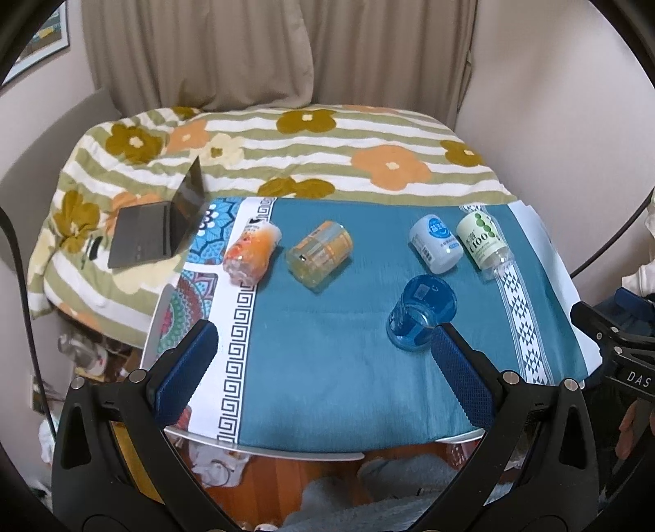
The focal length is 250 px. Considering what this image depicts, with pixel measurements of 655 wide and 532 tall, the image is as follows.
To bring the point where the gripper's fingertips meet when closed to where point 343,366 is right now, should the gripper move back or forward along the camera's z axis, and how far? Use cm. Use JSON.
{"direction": "forward", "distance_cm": 15.0}

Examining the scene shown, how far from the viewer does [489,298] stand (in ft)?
1.104

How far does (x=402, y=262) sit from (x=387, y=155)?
2.072ft

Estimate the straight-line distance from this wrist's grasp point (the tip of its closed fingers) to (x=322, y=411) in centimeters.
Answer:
18.7

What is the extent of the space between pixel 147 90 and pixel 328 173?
1.215m

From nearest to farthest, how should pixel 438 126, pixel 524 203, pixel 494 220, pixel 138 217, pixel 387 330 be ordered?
pixel 387 330 → pixel 494 220 → pixel 138 217 → pixel 524 203 → pixel 438 126

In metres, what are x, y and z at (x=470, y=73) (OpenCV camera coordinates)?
(0.804, -0.988, 0.968)

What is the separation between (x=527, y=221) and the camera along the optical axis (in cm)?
42.6

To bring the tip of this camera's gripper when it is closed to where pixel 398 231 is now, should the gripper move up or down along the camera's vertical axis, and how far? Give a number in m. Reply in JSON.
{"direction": "up", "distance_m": 0.067}

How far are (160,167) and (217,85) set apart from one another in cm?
65.1

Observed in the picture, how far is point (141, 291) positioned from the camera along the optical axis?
21.03 inches

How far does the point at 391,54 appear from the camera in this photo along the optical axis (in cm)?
102.9

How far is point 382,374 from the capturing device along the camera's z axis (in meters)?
0.273

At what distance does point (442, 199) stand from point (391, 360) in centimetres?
61.0

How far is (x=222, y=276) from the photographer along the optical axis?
0.349 metres

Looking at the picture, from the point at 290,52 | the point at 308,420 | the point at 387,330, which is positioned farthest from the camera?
the point at 290,52

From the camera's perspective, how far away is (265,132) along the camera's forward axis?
0.955 metres

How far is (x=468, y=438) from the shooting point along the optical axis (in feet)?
0.655

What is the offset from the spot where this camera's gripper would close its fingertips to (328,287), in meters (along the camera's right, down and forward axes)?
(0.003, 0.016, 0.216)

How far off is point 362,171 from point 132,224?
78.4cm

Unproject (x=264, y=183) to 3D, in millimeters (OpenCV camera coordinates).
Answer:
(-197, -216, 780)

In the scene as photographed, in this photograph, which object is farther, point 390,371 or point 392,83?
point 392,83

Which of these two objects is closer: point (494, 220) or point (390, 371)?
point (390, 371)

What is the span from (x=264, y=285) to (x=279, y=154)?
665 mm

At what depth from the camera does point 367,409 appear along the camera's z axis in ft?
0.807

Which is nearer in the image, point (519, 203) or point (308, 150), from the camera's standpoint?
point (519, 203)

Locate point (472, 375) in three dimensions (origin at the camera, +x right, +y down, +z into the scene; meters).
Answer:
(0.051, 0.044, 0.069)
